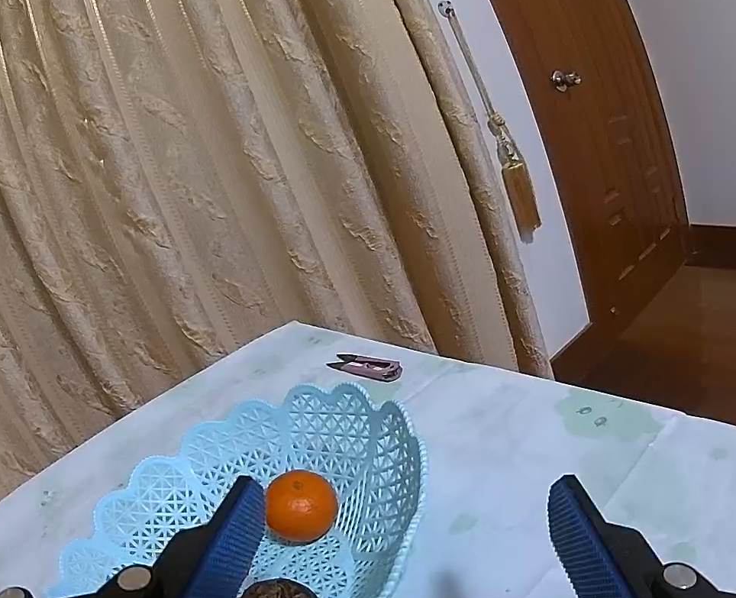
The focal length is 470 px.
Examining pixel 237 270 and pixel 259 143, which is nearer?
pixel 259 143

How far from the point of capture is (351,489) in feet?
0.759

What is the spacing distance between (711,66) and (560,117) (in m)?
1.019

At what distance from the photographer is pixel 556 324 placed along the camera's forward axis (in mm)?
1377

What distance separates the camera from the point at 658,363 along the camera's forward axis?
1393 millimetres

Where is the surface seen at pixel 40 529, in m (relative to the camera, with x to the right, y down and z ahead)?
(-0.345, 0.219, 0.352)

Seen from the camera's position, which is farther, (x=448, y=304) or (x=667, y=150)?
(x=667, y=150)

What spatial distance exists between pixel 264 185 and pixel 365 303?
0.996 feet

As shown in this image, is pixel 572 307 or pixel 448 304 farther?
pixel 572 307

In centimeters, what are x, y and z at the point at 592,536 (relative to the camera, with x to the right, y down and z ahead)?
(4.5, 4.6, 7.7)

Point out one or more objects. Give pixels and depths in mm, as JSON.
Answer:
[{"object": "wooden door", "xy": [599, 129], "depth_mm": 1480}]

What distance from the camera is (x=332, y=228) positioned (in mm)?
868

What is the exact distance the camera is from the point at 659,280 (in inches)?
69.76

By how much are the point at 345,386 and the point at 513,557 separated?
125mm

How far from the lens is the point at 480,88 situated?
114.2 cm

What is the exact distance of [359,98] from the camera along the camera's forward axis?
0.860m

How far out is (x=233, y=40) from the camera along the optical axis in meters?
0.728

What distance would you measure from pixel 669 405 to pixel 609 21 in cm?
155.6
